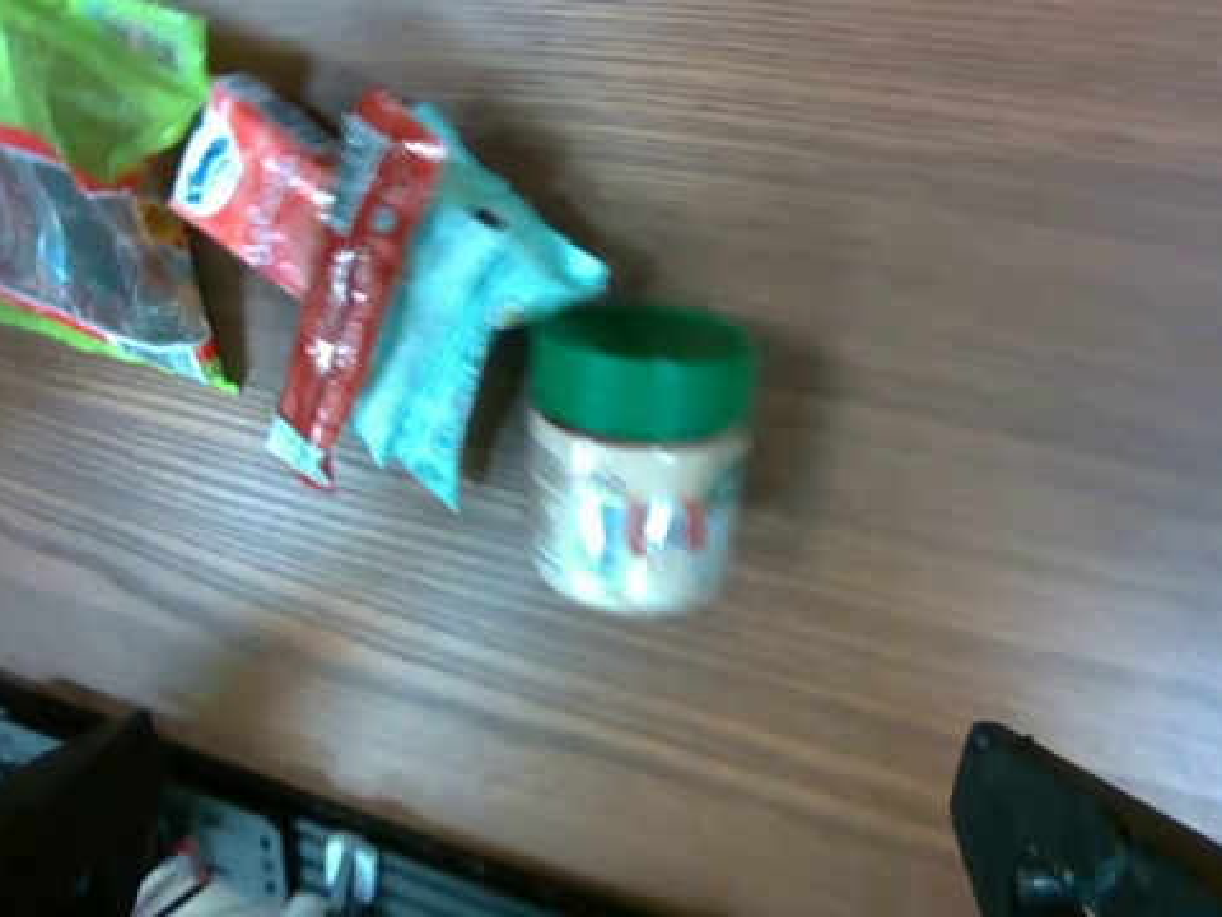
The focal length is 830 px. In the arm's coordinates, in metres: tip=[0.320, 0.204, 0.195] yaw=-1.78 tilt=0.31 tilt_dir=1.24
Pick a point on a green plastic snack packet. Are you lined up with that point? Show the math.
Green plastic snack packet: pixel (64, 77)
Where the gripper would land: (725, 385)
Offset right in the image ≈ -0.222 m
Offset up in the image ≈ 0.080 m
Image right, in the arm's axes = (cos(yaw), sin(yaw)) = (cos(-1.78), sin(-1.78)) = (-0.208, -0.978)
Image up, in the arm's axes = (-sin(yaw), cos(yaw)) = (0.978, -0.208)
Move = offset right × image right + offset up × image up = -0.222 × (-0.208, -0.978) + 0.080 × (0.978, -0.208) = (0.124, 0.200) m
Goal = tip + move = (0.320, 0.204) + (0.124, 0.200) = (0.444, 0.404) m
Distance to move = √(0.124² + 0.200²) = 0.235 m
Lined up (within 0.02 m)? 0.235 ≥ 0.02, so no
